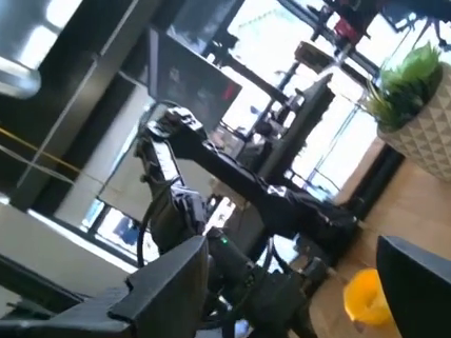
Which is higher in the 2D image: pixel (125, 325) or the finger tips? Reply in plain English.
The finger tips are higher in the 2D image.
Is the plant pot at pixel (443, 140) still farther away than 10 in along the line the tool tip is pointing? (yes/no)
Yes.
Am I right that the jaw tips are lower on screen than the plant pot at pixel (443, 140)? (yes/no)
Yes.
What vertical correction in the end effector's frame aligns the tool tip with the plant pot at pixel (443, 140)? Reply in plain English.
Go 1.6 in down.
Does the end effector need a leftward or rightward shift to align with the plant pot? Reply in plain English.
The plant pot is positioned to the gripper's right.
